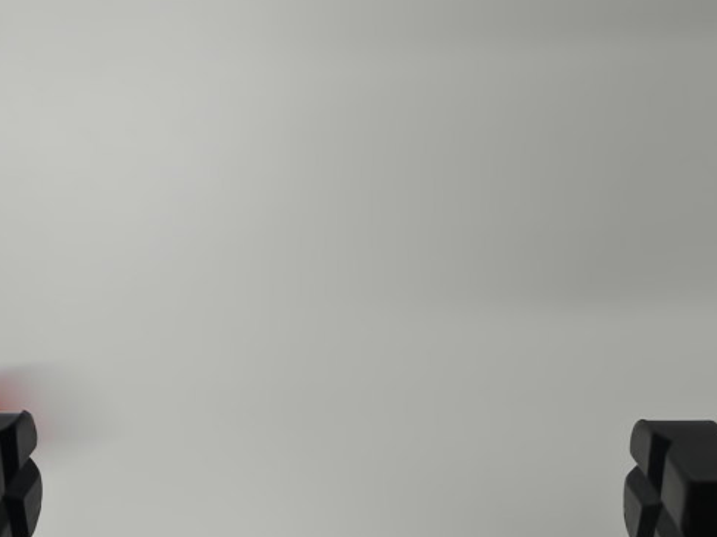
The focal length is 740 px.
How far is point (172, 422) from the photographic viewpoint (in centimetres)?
45.8

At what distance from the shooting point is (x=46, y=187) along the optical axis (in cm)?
41.3

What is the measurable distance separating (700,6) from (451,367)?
0.773ft

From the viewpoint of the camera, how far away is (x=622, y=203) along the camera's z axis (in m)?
0.41

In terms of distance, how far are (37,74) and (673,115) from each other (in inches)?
13.36

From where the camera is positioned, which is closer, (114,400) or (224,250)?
(224,250)

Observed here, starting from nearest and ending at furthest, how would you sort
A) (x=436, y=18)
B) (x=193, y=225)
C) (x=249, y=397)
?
(x=436, y=18) < (x=193, y=225) < (x=249, y=397)

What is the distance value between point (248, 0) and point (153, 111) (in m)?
0.08

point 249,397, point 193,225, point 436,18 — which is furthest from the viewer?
point 249,397

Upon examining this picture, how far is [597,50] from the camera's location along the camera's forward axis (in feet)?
1.27

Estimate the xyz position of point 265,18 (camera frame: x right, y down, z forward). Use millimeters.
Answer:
(-48, -130, 384)

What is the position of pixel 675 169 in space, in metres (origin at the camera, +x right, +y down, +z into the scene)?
(0.172, -0.054, 0.408)

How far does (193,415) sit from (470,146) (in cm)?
23.0

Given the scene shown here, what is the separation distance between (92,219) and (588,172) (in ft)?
0.91

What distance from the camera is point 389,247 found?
0.42 meters

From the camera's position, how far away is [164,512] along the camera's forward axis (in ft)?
1.57

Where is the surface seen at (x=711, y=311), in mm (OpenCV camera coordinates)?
(202, 24, 433)

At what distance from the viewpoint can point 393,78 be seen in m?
0.39

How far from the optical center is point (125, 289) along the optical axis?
0.43 m

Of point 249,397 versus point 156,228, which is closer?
point 156,228

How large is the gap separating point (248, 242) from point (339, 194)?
59 millimetres

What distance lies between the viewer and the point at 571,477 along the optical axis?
1.538ft

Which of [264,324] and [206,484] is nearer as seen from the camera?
[264,324]
